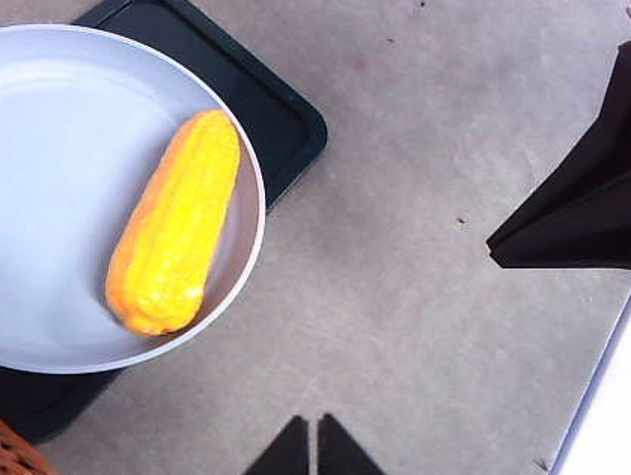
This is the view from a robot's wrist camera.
The 3D distance between the surface at x=267, y=222 and the surface at x=268, y=131 comes to 6.6 centimeters.
Behind the surface at x=237, y=214, at a greater camera distance, sits the surface at x=518, y=121, by 14.0 centimeters.
Of the surface at x=178, y=254 and the surface at x=267, y=222, the camera is farther from the surface at x=267, y=222.
